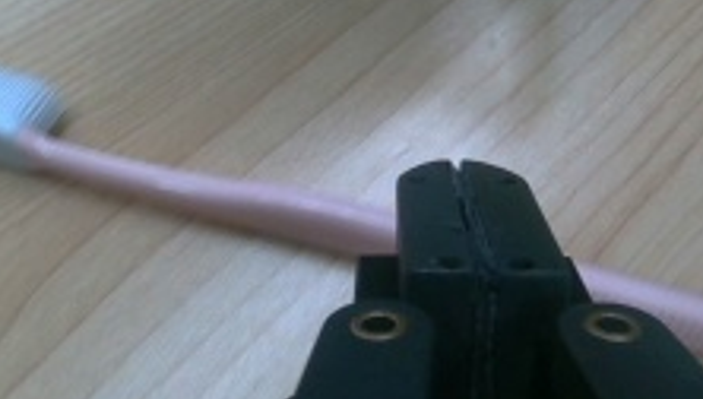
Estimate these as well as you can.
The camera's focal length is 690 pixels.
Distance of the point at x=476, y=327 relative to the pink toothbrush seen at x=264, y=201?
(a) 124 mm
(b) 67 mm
b
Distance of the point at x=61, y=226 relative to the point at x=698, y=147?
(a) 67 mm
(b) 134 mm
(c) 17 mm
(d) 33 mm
b
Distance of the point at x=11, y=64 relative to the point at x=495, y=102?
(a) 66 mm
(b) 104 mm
b
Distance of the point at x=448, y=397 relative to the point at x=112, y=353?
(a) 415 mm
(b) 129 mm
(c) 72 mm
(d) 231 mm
c
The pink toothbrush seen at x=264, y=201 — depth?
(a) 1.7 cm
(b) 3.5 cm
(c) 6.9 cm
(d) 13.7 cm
d
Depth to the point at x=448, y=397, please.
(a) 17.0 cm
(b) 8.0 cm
b
